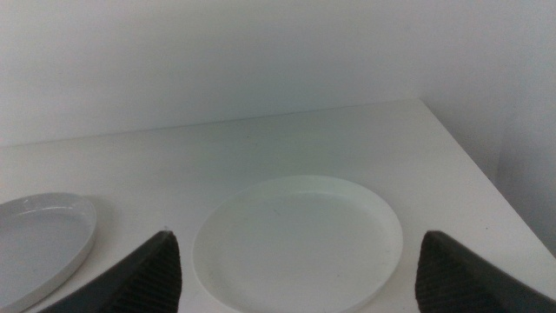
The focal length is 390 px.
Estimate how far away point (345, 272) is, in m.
0.326
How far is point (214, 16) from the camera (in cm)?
56.9
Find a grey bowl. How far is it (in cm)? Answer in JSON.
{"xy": [39, 239], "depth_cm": 41.8}
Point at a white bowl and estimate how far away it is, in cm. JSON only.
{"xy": [299, 242], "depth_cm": 36.5}
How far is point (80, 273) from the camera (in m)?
0.366
